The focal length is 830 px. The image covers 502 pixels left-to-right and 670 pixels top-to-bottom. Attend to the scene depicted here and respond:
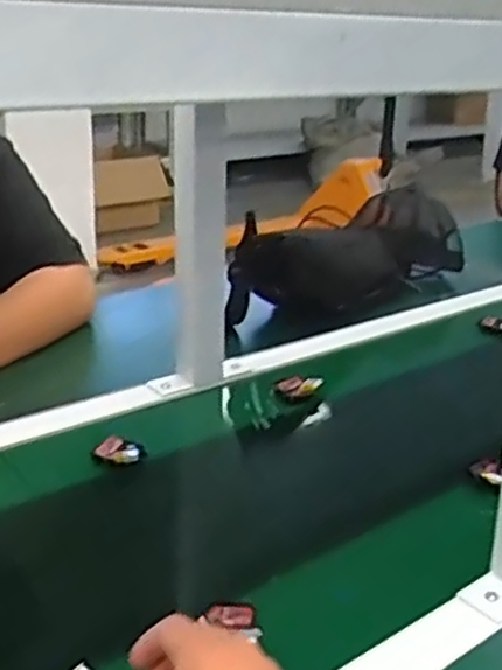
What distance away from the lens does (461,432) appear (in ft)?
3.44

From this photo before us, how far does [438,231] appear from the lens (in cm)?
119.1

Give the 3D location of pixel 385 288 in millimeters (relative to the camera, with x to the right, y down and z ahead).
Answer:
(187, -65, 1138)

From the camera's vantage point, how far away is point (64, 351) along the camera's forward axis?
1.01 meters

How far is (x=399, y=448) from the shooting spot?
1097 mm

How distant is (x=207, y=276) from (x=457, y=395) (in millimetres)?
371

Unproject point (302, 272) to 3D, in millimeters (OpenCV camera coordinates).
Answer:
(67, -81, 1053)

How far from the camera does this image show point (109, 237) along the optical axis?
2.91 meters

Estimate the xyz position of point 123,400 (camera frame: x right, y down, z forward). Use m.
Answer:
(-0.131, 0.067, 0.877)

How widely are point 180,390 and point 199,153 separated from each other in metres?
0.25

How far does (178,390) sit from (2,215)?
32.7cm

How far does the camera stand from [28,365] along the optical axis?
960mm

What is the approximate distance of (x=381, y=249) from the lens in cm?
113.6

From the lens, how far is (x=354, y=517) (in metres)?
1.13

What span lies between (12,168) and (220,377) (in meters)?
0.37

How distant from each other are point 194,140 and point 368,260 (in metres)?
0.39

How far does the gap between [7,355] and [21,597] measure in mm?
301

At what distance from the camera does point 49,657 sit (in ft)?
3.36
